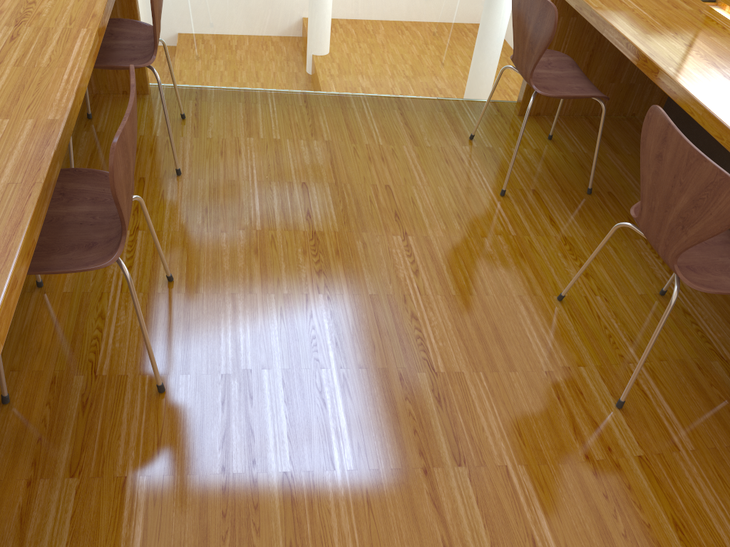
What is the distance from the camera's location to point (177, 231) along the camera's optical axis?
81.1 inches

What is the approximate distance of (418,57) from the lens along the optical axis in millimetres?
2792

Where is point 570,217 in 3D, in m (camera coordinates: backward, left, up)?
(-2.34, -0.76, 0.21)

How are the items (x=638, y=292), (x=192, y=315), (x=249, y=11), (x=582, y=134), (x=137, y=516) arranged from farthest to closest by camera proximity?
1. (x=582, y=134)
2. (x=249, y=11)
3. (x=638, y=292)
4. (x=192, y=315)
5. (x=137, y=516)

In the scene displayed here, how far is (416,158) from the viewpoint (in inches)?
99.9

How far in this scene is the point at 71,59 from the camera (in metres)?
1.58

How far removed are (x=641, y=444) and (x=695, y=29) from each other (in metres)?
1.48

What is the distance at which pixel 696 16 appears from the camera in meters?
2.31

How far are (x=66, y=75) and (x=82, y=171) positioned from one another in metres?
0.23

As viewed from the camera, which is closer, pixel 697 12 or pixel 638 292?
pixel 638 292

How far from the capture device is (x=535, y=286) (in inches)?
80.0

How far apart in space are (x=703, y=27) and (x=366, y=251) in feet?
4.71

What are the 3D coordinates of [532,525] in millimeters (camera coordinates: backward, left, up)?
(-1425, -379, -570)

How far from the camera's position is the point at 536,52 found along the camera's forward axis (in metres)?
2.12

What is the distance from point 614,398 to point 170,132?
1.66 metres

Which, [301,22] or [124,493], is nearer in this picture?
[124,493]

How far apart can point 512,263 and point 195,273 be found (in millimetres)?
1021

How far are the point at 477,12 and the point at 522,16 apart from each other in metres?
0.57

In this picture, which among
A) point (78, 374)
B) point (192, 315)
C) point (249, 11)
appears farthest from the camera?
point (249, 11)

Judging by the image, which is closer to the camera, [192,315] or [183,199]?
[192,315]

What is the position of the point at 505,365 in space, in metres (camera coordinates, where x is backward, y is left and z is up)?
(-1.77, -0.39, -0.26)

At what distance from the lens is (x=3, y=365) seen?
5.27 ft

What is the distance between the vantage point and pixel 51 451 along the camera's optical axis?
144 cm
